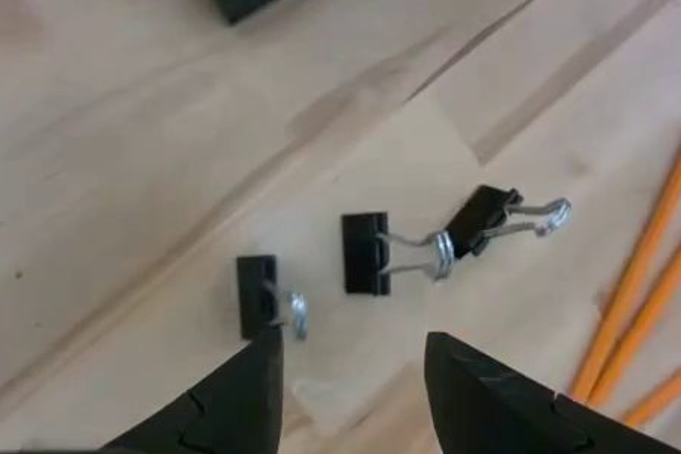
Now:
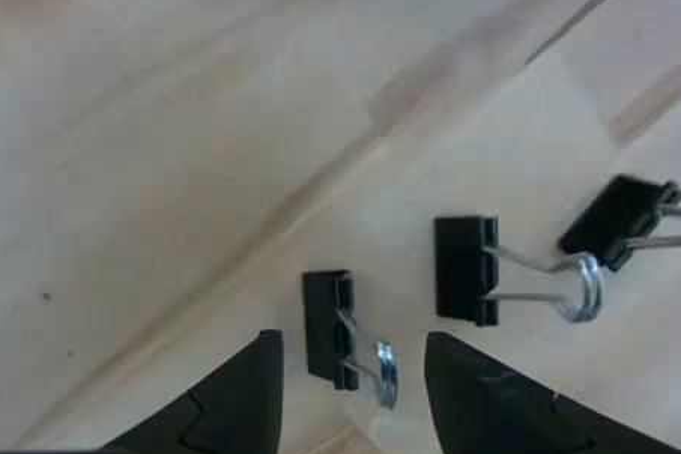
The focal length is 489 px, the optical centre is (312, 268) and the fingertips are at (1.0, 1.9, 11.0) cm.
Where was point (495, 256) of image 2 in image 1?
[385, 240]
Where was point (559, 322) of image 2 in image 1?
[429, 284]
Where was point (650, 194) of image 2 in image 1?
[500, 198]
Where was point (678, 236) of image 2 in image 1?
[514, 225]
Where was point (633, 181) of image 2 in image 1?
[490, 189]
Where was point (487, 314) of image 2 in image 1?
[381, 286]
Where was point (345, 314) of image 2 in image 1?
[270, 286]
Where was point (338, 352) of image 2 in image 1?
[265, 317]
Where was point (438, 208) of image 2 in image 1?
[344, 207]
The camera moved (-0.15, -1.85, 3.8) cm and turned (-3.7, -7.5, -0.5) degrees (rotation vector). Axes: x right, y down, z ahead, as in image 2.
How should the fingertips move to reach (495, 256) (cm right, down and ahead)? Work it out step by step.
In image 1: (385, 240)
Lens distortion: small
With the camera's turn undone = (385, 240) rotated by (3.7, 7.5, 0.5) degrees = (453, 208)
Parallax in y = 208 - 256 = -48 px
Pixels from centre = 208 - 268 = -60 px
Depth = (focal length * move down - pixels from centre * move ahead) / parallax = (489 * (-1.85) - (-60) * 3.8) / (-48) = (-904.65 - (-228)) / (-48) = -676.65 / (-48) = 14.1 cm
Right of the camera = (x - centre x) * depth / focal length = (495 - 312) * 14.1 / 489 = 5.3 cm
Down from the camera = (y - centre y) * depth / focal length = (256 - 268) * 14.1 / 489 = -0.3 cm
Offset = (right, down, depth) - fingertips = (5.3, -0.3, 14.1) - (1.0, 1.9, 11.0) = (4.3, -2.2, 3.1) cm
Between the fingers? no
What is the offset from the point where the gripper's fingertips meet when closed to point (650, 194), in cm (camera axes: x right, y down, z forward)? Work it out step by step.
In image 1: (500, 198)
Lens distortion: small
With the camera's turn undone = (500, 198) rotated by (3.7, 7.5, 0.5) degrees = (581, 162)
Parallax in x = 581 - 650 = -69 px
Pixels from centre = 581 - 312 = 269 px
Depth = (focal length * move right - pixels from centre * move ahead) / parallax = (489 * (-0.15) - 269 * 3.8) / (-69) = (-73.35 - 1022.2) / (-69) = -1095.55 / (-69) = 15.9 cm
Right of the camera ≈ 11.2 cm
Down from the camera ≈ -2.4 cm
Offset = (right, down, depth) - fingertips = (11.2, -2.4, 15.9) - (1.0, 1.9, 11.0) = (10.2, -4.3, 4.9) cm
Between the fingers? no
